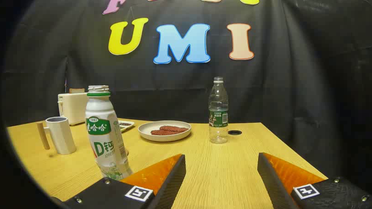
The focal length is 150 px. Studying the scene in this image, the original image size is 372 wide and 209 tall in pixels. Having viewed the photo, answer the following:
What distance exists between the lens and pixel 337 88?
353mm

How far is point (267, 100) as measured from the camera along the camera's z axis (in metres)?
0.81

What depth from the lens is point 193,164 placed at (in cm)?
31.0

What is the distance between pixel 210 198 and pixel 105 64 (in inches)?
45.92

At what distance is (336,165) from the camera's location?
0.32m

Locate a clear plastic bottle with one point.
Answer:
(218, 110)

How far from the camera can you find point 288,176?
3.20 inches

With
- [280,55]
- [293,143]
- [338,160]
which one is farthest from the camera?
[280,55]

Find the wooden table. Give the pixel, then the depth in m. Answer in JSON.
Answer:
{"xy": [223, 201], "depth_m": 0.168}

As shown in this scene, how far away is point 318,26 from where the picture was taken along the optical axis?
1.235 ft

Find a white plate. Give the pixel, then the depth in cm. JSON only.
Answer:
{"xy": [164, 131], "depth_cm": 53.0}

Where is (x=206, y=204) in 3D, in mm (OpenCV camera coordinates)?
(16, 161, 166)

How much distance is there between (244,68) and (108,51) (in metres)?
1.01

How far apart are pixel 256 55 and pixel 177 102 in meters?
0.59

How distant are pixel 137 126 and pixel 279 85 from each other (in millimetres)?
799

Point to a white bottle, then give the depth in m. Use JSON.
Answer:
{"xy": [105, 134], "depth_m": 0.188}

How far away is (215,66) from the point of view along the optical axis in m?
0.86

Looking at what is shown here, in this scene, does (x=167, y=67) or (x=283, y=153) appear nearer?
(x=283, y=153)

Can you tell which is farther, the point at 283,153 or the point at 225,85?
the point at 225,85

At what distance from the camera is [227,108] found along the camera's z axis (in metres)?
0.43

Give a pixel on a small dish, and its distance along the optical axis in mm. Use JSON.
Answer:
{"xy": [125, 124], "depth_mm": 615}

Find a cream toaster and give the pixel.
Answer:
(72, 106)

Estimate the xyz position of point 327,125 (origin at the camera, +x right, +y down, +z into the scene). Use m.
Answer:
(0.572, 0.113, 0.414)
